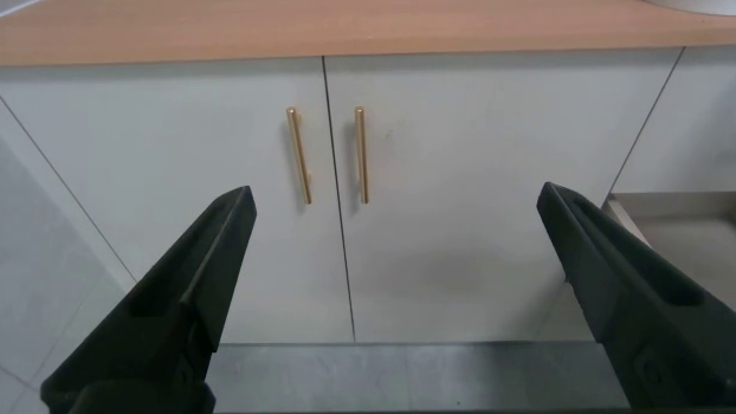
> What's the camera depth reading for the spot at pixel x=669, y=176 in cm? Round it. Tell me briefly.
Approximately 53 cm.
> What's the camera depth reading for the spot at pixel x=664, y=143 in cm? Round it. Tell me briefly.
Approximately 49 cm.
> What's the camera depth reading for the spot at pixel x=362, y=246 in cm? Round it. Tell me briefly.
Approximately 62 cm.
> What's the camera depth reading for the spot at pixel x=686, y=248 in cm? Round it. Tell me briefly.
Approximately 67 cm.
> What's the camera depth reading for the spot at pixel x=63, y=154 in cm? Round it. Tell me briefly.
Approximately 49 cm.
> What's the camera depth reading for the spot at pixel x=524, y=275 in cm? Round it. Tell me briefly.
Approximately 68 cm.
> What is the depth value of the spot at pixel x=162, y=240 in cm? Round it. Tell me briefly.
Maybe 61 cm.
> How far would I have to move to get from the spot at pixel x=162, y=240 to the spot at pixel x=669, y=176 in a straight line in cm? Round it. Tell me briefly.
About 75 cm apart.
